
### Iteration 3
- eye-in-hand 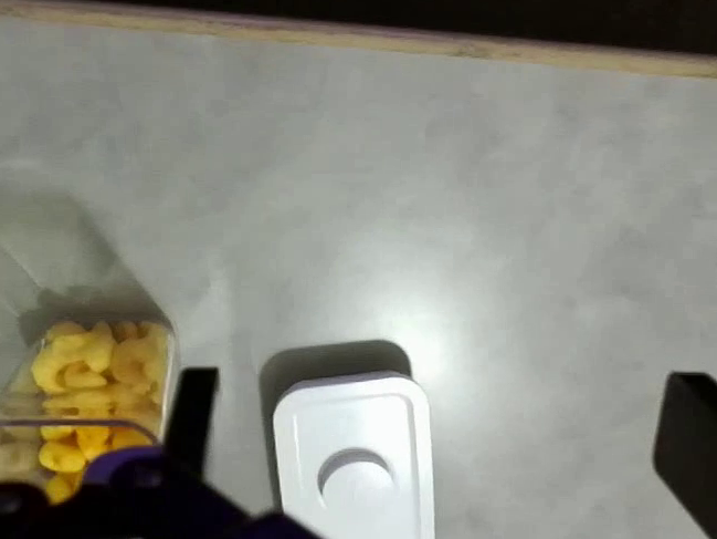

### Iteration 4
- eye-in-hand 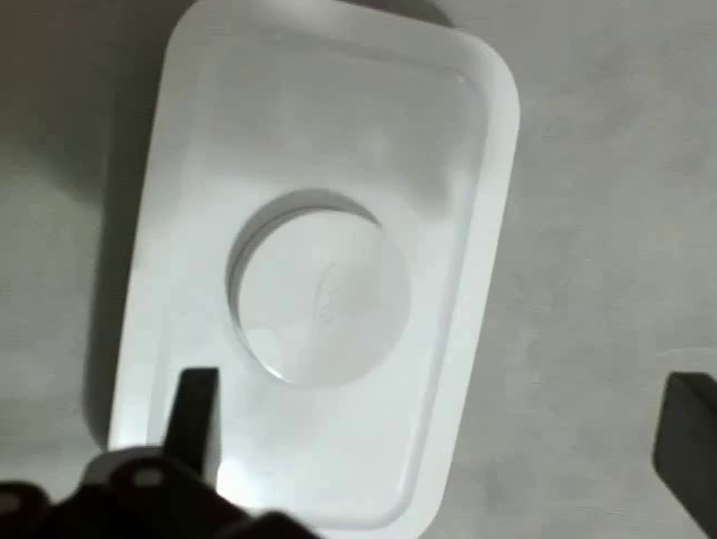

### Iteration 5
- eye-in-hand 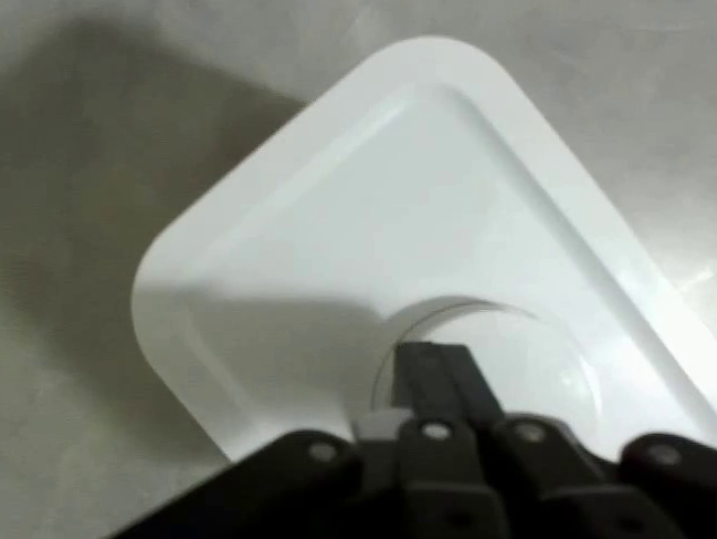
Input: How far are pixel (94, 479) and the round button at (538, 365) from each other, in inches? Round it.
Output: About 9 in
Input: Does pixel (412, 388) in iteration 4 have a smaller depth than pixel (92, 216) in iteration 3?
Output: Yes
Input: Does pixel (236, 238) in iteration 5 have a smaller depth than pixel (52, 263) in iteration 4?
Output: Yes
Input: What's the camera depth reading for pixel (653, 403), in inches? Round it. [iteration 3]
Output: About 24 in
